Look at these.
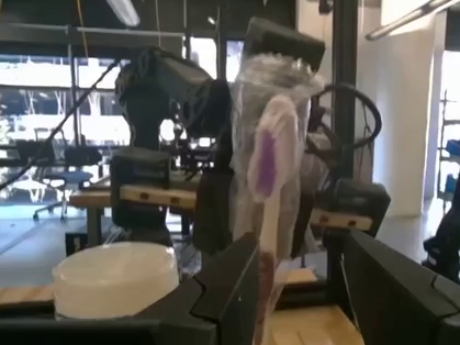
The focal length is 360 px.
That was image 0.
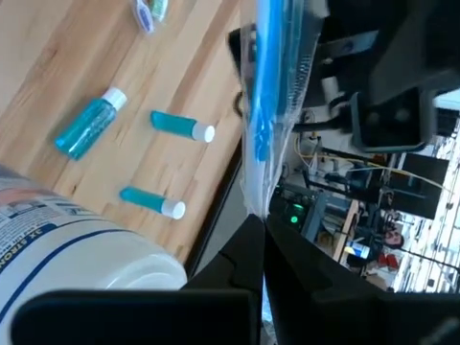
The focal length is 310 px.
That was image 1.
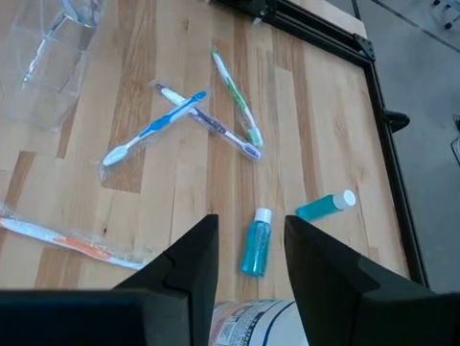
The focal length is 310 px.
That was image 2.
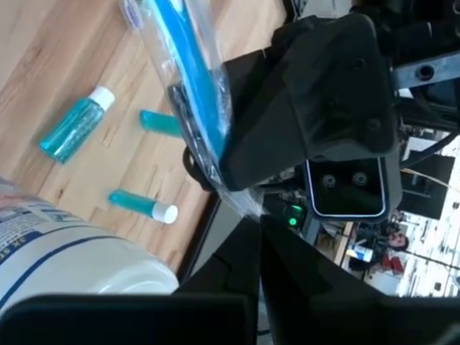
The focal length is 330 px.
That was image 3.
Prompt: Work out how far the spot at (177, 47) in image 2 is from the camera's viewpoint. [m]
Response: 0.5 metres

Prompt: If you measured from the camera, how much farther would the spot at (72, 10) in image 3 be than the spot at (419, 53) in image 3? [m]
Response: 0.2 metres

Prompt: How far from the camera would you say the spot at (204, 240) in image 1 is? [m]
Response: 0.6 metres

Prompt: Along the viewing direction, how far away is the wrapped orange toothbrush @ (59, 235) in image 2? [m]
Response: 0.3 metres

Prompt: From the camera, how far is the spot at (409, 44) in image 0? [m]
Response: 4.0 metres

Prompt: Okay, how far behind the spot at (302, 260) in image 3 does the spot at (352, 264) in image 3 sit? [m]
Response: 3.3 metres

